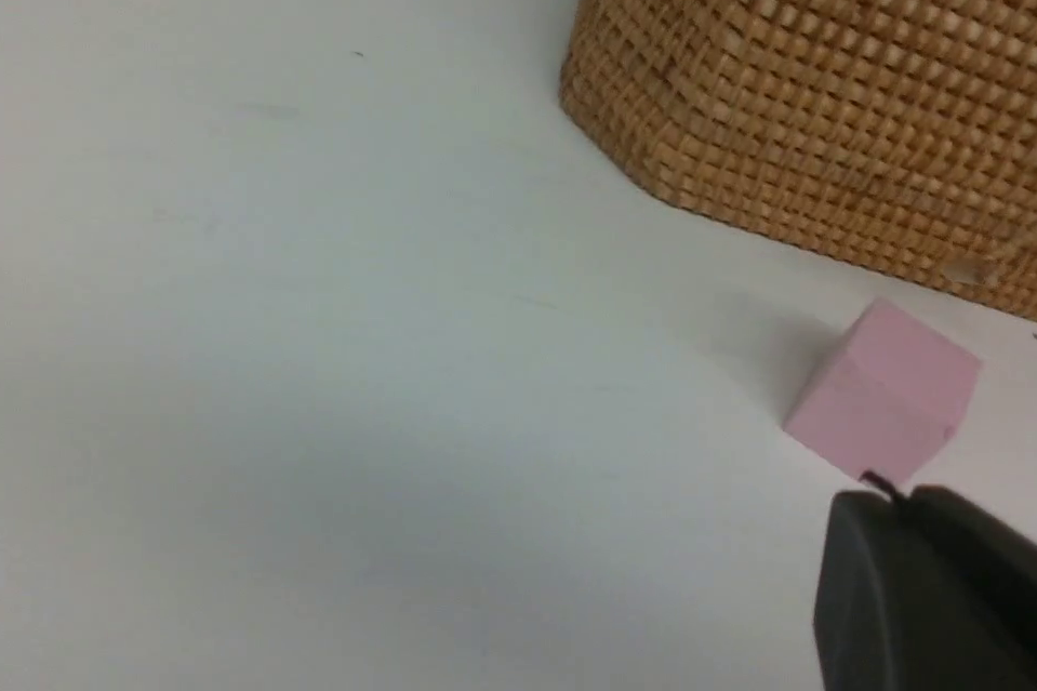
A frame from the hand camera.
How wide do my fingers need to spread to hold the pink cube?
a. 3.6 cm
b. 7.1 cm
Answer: a
